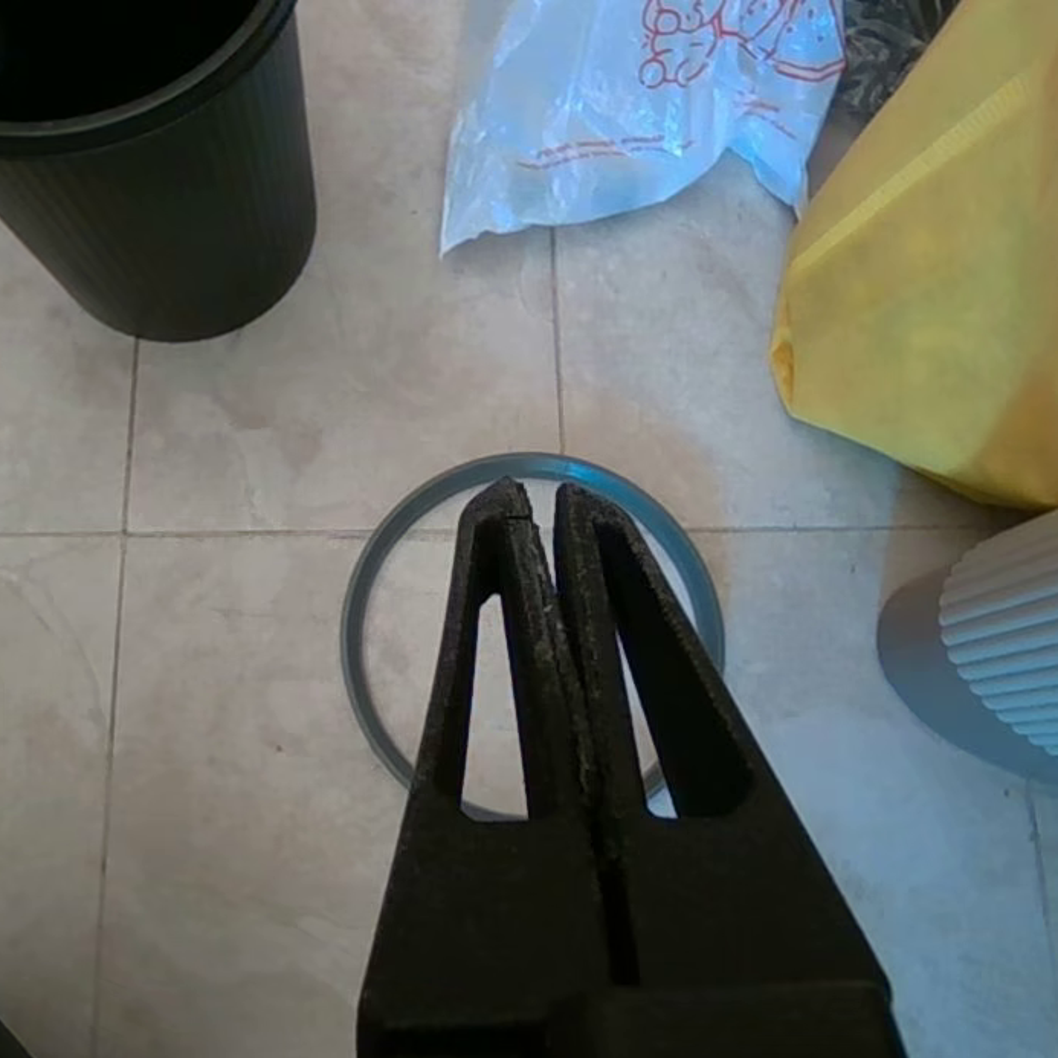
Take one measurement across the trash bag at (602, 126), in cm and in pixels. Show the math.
Actual size: about 25.5 cm
Edge pixels: (455, 126), (820, 126)
Size in pixels = 820 - 455 = 365 px
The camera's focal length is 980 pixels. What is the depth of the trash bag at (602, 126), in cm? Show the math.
Distance = focal length * actual size / size in pixels = 980 * 25.5 / 365 = 68.5 cm
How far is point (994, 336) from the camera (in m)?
0.534
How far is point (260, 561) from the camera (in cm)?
67.2
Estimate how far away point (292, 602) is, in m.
0.667
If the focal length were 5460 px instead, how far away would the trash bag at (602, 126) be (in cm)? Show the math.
Distance = focal length * actual size / size in pixels = 5460 * 25.5 / 365 = 381.5 cm
